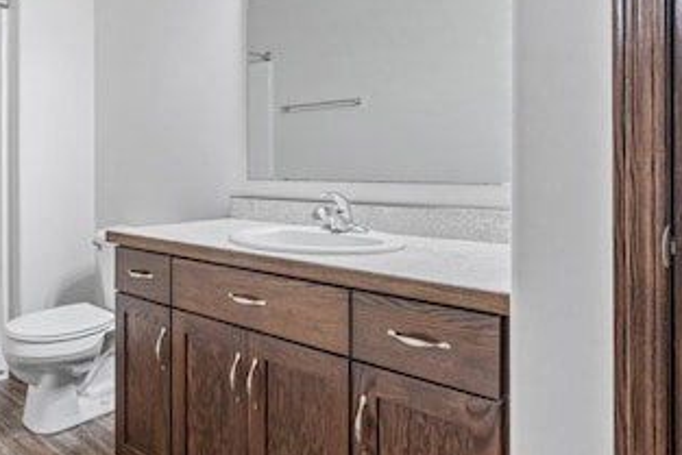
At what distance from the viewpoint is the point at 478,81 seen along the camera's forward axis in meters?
1.67

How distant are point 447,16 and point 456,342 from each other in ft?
3.40

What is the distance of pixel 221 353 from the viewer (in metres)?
1.52

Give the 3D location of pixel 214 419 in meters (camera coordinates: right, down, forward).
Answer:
(-0.36, 0.51, 1.56)

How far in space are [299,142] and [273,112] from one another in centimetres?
17

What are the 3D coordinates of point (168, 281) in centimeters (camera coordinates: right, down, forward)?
(-52, 16, 165)

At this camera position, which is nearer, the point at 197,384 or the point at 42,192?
the point at 197,384

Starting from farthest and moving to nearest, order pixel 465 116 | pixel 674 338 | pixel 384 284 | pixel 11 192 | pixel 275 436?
1. pixel 11 192
2. pixel 465 116
3. pixel 275 436
4. pixel 384 284
5. pixel 674 338

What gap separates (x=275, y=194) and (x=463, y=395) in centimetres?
122

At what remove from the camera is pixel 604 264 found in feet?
3.00

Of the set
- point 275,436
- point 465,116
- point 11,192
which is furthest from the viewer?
point 11,192

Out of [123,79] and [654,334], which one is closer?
[654,334]

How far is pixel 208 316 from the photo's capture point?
155 centimetres

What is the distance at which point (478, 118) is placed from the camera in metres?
1.68

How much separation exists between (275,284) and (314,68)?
937 millimetres

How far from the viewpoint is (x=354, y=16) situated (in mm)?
1879

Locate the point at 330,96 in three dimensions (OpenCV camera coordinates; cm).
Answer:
(-5, -47, 196)

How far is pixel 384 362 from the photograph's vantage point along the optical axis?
4.01ft

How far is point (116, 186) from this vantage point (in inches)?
109

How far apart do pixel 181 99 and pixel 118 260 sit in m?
0.89

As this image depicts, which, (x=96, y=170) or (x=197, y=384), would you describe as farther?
(x=96, y=170)

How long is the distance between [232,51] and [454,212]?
111cm

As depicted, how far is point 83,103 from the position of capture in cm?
281
